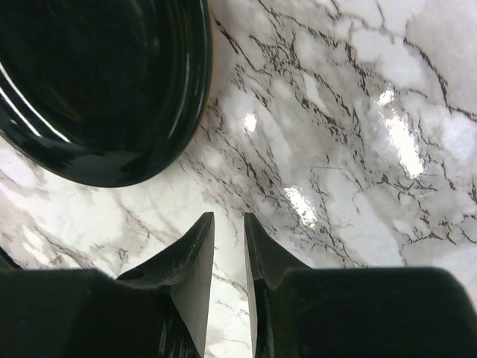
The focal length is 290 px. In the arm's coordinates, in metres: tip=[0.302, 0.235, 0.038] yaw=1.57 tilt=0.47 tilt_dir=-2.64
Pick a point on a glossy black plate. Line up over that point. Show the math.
Glossy black plate: at (105, 80)
Where the gripper would land: (240, 196)
Offset right in the image ~ -0.065 m
Offset up in the image ~ 0.065 m
Image right, in the arm's axes = (cos(yaw), sin(yaw)) = (cos(1.57), sin(1.57)) = (0.001, 1.000)
Image up, in the arm's axes = (-sin(yaw), cos(yaw)) = (-1.000, 0.001)
Move = offset right * image right + offset up * image up = -0.065 * (0.001, 1.000) + 0.065 * (-1.000, 0.001) = (-0.065, -0.065) m
New position = tip + move = (0.302, 0.235) + (-0.065, -0.065) = (0.237, 0.170) m
Length of the move = sqrt((-0.065)**2 + (-0.065)**2) = 0.092 m
Lined up already (within 0.02 m)? 0.092 >= 0.02, so no
